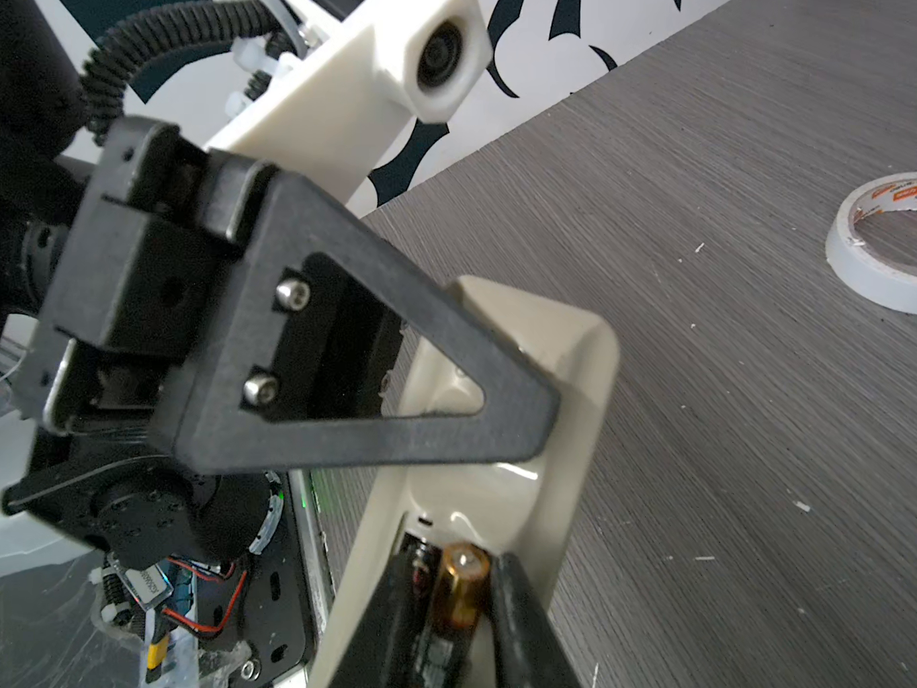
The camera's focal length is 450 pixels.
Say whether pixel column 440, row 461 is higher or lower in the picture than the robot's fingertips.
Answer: higher
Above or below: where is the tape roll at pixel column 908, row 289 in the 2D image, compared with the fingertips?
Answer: above
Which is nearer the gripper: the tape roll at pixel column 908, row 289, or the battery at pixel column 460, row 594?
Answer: battery
